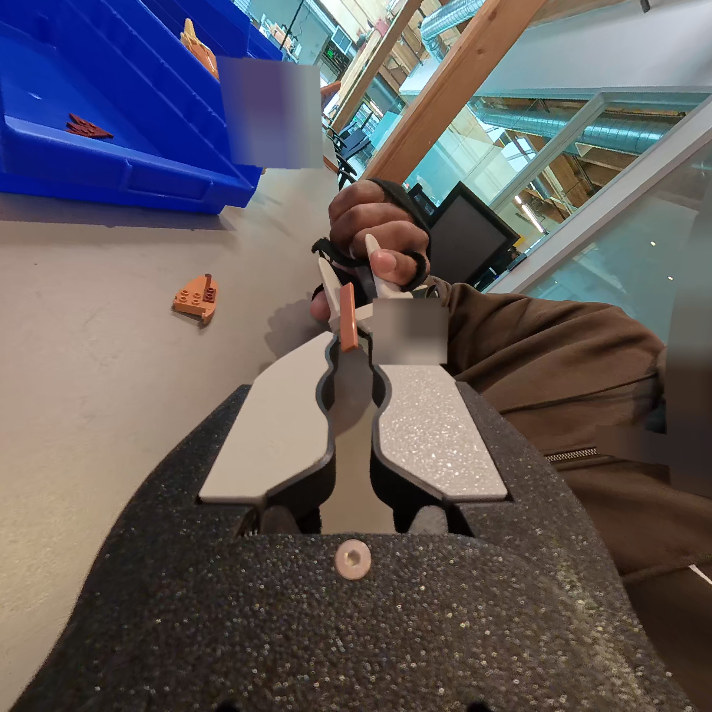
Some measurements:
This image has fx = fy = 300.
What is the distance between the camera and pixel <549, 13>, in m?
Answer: 3.444 metres
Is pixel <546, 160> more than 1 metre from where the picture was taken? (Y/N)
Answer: Y
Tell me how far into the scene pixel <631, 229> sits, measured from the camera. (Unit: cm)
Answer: 183.0 centimetres
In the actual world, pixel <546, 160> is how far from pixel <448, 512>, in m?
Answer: 3.495 metres
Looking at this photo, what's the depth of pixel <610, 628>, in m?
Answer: 0.045 metres
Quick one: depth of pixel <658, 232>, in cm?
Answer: 171.2 centimetres
